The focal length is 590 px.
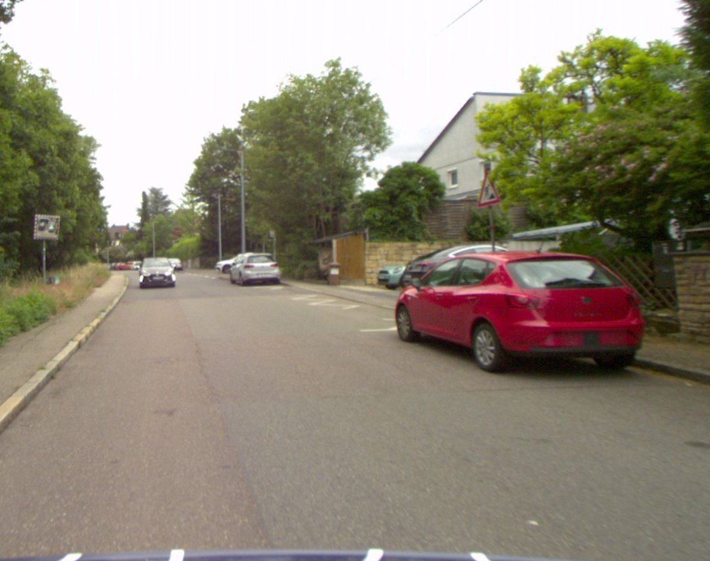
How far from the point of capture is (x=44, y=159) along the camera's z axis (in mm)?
20780

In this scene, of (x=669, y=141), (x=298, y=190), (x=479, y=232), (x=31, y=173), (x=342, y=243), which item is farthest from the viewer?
(x=298, y=190)

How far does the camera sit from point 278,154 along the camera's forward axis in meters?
27.9

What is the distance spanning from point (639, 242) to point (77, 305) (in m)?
13.9

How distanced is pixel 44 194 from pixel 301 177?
40.8 ft

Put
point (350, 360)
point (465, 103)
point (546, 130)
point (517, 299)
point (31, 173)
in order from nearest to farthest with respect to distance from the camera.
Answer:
point (517, 299) → point (350, 360) → point (546, 130) → point (31, 173) → point (465, 103)

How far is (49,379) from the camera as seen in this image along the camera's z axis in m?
6.71

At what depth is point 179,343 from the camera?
1016cm

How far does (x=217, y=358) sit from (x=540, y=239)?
21.4 m

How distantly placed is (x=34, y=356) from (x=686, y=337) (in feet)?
30.3

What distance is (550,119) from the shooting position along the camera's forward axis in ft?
45.9

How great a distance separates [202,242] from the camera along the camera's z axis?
63584 mm

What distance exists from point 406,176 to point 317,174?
6.34m

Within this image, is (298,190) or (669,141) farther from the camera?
(298,190)

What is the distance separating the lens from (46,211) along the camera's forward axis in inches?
881

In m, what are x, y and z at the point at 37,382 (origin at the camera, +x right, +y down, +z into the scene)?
(-3.91, 1.30, 6.55)

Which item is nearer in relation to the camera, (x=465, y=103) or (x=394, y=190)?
(x=394, y=190)

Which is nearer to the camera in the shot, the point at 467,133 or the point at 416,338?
the point at 416,338

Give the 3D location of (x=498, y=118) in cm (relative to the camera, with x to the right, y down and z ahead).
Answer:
(253, -313, 1253)

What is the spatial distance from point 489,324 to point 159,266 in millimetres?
23773

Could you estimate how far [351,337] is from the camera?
11.1 m

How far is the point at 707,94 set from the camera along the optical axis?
7.91 meters

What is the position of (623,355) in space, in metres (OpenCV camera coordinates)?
(2.66, 0.78, 7.41)
